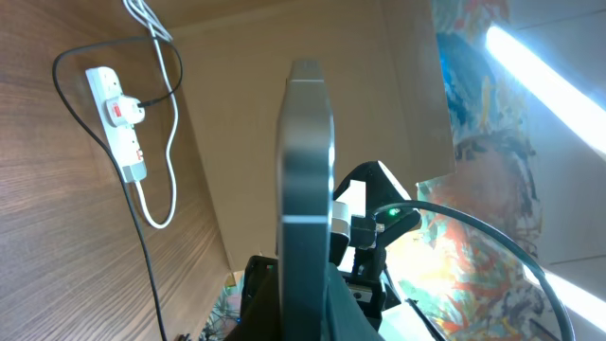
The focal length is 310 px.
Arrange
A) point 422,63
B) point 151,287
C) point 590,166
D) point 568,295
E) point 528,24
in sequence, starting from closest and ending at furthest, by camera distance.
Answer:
1. point 151,287
2. point 422,63
3. point 568,295
4. point 528,24
5. point 590,166

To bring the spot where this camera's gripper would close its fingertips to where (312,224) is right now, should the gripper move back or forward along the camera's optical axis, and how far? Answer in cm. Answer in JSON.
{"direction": "back", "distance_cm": 3.8}

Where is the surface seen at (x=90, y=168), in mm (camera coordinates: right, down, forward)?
(-331, -5, 473)

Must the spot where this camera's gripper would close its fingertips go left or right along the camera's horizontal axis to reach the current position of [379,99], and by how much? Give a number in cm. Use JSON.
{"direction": "right", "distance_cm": 22.6}

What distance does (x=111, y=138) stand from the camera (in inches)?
20.79

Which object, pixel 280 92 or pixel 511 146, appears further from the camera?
pixel 511 146

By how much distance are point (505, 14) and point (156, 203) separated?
104.18 inches

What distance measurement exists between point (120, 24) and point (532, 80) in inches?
82.90

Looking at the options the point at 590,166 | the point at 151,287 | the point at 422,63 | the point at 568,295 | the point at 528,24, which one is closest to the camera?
the point at 151,287

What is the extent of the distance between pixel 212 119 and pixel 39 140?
0.560 m

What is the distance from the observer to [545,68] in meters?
1.715

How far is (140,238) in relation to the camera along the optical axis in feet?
1.833

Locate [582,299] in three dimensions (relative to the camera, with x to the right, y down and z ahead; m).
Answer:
(1.642, 0.757, 1.791)

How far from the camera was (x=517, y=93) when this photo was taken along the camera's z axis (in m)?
2.274

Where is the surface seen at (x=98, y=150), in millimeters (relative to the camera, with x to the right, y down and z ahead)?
(-337, -34, 498)

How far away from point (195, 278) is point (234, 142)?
1.337ft

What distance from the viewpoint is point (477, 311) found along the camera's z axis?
2.474m

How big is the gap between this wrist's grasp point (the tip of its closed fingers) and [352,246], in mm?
101

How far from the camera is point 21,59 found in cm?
39.3

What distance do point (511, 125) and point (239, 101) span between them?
88.69 inches

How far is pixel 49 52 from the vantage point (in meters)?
0.441

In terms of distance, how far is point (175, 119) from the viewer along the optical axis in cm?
80.3

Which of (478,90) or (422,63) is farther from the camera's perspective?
(478,90)

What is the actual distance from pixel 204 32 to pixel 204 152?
0.351 meters

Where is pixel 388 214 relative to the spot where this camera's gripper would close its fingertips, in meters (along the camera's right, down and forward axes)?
(0.076, 0.005, 0.176)

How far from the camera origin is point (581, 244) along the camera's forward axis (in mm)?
2331

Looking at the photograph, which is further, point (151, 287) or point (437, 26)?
point (437, 26)
